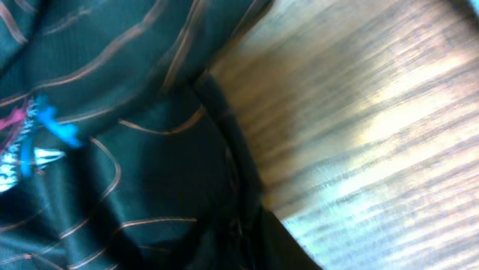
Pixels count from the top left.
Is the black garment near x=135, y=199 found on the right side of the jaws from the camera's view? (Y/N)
N.
